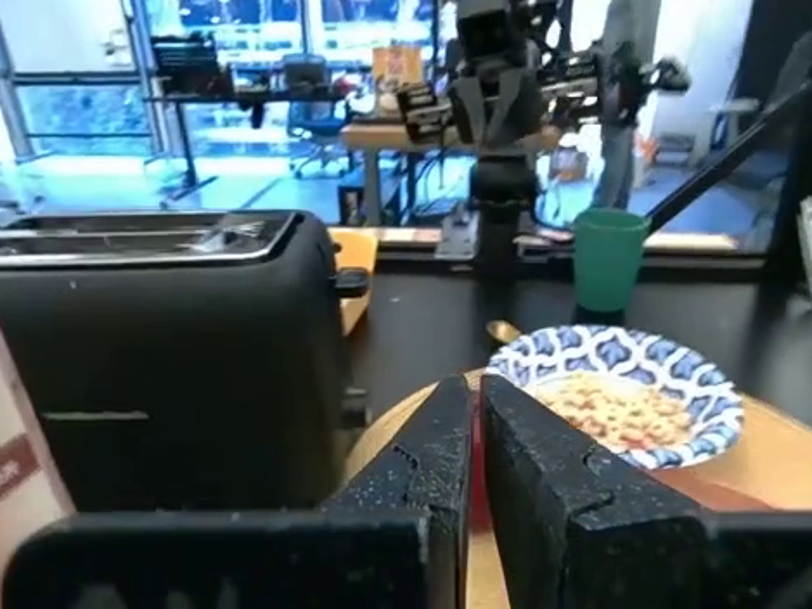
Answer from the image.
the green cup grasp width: 7 cm
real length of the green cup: 11 cm
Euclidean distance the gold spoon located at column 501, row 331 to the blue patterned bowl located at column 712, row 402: 22 cm
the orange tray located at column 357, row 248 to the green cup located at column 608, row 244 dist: 28 cm
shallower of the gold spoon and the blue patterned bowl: The blue patterned bowl
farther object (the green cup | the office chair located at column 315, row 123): The office chair
